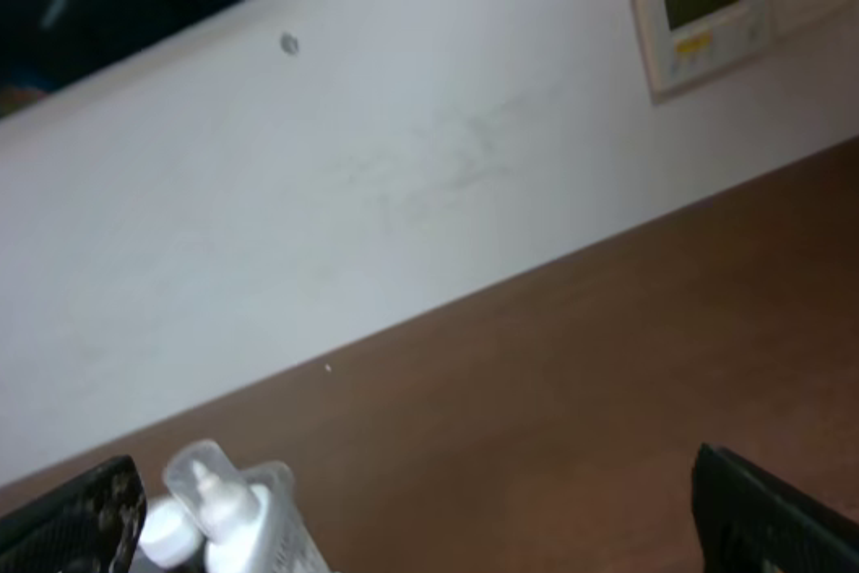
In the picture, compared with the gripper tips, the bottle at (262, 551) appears lower.
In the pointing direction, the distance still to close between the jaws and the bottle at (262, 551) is 4.6in.
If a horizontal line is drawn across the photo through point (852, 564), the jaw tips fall above it.
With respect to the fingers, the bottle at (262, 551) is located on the left.
